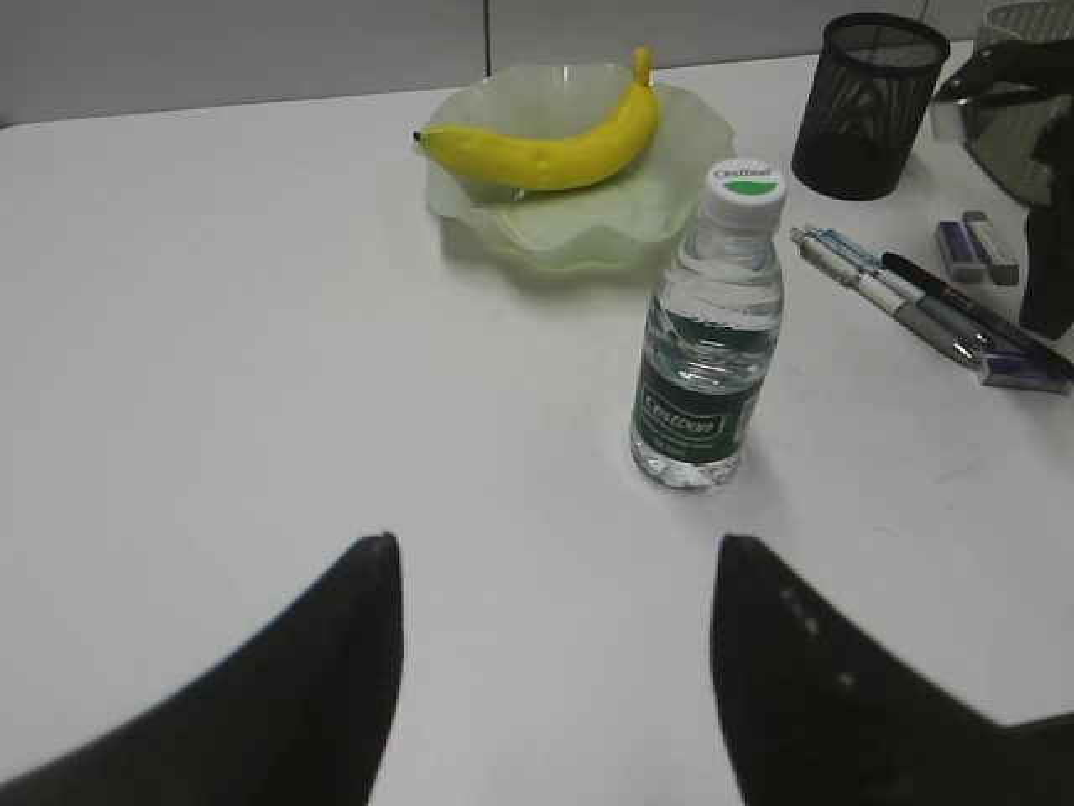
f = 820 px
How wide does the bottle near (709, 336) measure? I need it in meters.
Approximately 0.056m

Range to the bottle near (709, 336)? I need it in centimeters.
Approximately 34.1cm

